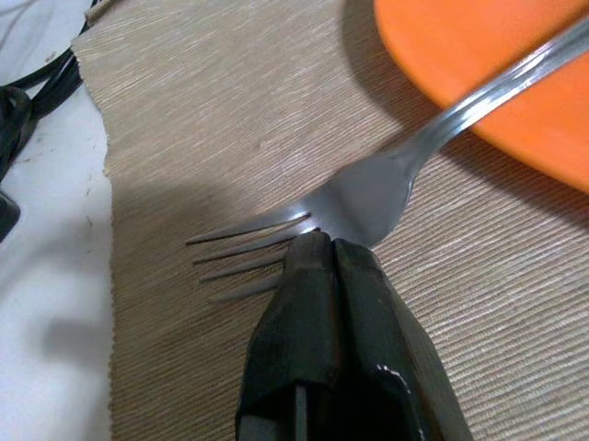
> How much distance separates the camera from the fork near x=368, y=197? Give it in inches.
4.4 inches.
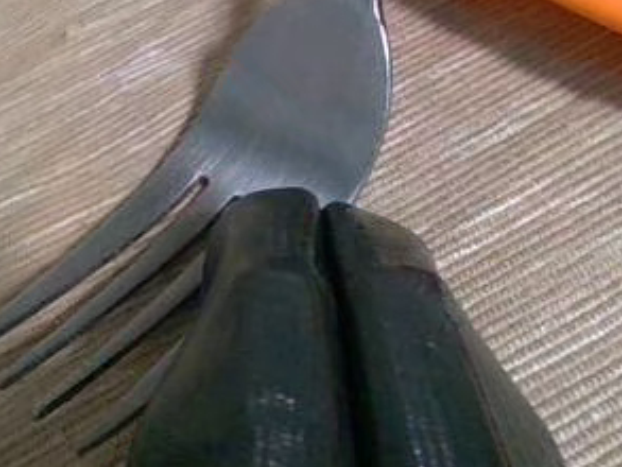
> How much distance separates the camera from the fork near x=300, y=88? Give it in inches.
4.7 inches.
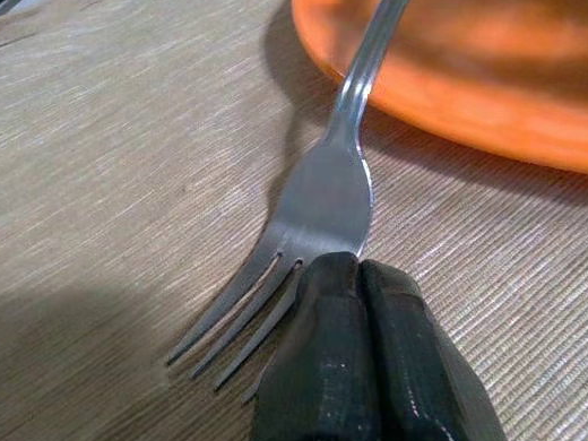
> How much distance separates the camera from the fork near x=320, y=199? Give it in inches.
4.7 inches.
